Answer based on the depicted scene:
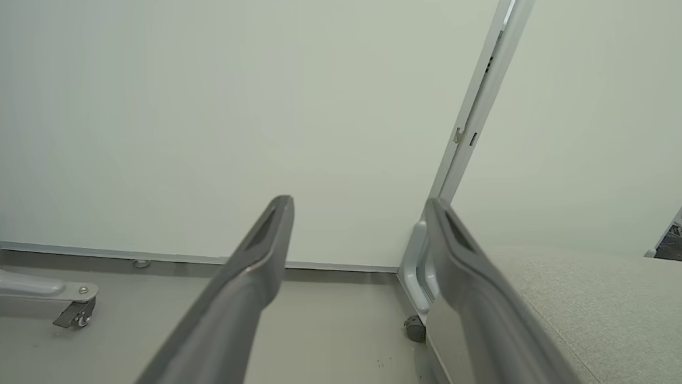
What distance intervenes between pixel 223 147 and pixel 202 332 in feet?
2.198

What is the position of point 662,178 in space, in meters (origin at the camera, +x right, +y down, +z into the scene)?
(1.042, -0.043, 1.008)

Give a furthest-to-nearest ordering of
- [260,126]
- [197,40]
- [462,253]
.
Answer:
[260,126] → [197,40] → [462,253]

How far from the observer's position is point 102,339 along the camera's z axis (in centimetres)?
63.1

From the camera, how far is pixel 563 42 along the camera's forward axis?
29.18 inches

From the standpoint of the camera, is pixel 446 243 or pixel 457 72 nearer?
pixel 446 243

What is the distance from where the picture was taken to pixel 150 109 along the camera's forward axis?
0.627m

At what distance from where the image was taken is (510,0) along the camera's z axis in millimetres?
679

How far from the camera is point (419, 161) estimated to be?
2.630 feet

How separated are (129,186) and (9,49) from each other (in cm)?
29.7

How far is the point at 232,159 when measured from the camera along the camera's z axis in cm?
70.3

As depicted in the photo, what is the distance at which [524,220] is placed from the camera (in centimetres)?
95.8

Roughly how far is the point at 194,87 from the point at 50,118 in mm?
264

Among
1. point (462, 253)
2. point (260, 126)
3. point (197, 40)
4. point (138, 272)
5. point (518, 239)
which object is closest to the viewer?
point (462, 253)

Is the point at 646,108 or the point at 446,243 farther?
the point at 646,108

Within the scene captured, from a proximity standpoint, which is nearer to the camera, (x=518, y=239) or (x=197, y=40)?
(x=197, y=40)

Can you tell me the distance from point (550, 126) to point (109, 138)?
100.8cm

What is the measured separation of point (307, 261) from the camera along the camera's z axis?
859 millimetres

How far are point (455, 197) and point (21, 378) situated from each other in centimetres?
94.8

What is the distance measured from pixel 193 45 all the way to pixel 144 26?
8.2 centimetres

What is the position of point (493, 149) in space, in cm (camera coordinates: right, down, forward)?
(38.7, -10.8, 82.7)

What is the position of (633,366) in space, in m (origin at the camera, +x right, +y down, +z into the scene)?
(0.365, 0.217, 0.386)

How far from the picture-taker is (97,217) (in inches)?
27.37
